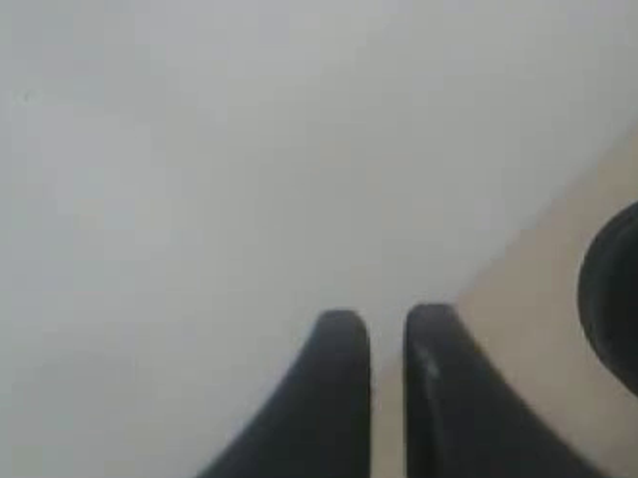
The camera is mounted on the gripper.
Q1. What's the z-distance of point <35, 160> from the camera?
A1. 65.0 centimetres.

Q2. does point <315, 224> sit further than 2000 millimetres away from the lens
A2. Nope.

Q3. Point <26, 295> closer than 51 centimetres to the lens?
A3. Nope.

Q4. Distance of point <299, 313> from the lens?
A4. 70.6 centimetres.

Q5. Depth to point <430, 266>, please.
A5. 70.3 centimetres.

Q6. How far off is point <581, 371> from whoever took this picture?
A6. 52.0 centimetres.

